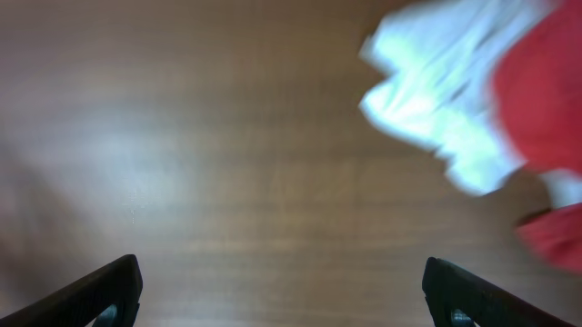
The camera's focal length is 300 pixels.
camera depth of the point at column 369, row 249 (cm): 34
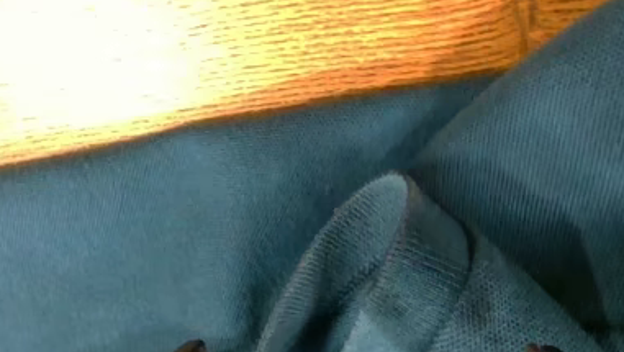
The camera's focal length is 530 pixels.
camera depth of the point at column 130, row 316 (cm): 21
